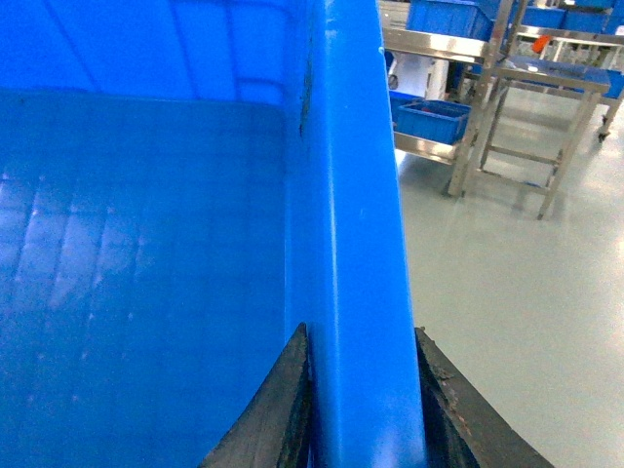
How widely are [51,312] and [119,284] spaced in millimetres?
39

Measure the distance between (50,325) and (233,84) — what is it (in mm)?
180

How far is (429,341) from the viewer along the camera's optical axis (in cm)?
8.2

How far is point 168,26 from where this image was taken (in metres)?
0.214

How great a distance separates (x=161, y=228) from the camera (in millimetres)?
239

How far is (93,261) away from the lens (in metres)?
0.230

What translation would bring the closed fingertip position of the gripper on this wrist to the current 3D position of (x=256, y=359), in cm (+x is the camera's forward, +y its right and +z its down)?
(11.4, -4.4, 4.2)

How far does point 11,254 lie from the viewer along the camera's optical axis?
22.8cm

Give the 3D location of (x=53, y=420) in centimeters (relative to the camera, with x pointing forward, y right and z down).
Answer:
(19.8, -13.6, 9.1)

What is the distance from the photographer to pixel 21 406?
0.200 metres

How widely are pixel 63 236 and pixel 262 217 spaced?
120 mm

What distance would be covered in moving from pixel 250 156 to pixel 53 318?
0.489 ft

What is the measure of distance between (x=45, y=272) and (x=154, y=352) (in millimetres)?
83

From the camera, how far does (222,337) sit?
21.8cm

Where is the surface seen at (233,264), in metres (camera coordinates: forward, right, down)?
(0.234, -0.052, 0.014)

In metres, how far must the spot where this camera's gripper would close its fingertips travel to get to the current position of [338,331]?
0.030

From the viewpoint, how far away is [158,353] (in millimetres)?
213

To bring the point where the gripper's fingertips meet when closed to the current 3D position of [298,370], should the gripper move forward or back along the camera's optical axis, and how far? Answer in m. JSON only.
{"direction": "back", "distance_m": 0.027}

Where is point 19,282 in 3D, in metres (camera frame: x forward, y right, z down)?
(0.223, -0.172, 0.023)

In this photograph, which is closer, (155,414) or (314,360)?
(314,360)

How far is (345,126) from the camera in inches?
3.46

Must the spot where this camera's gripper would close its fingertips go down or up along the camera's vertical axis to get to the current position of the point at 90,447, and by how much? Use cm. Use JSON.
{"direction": "down", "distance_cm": 8.1}

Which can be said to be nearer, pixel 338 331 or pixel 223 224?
pixel 338 331

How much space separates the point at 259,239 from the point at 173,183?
0.226 ft

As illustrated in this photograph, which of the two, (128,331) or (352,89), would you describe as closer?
(352,89)
